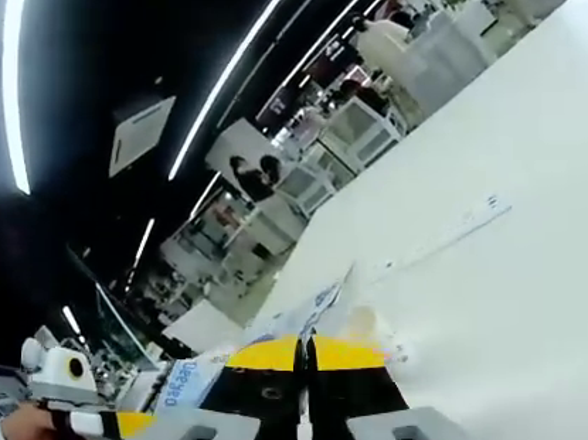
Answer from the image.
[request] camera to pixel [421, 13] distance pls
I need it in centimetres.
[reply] 417.9
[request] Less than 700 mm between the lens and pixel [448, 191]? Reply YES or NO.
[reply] YES
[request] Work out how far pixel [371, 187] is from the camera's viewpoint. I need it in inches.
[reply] 34.3
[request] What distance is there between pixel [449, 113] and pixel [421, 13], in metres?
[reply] 5.255
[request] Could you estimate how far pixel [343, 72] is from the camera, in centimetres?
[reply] 308.4
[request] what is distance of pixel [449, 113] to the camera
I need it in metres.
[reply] 0.725
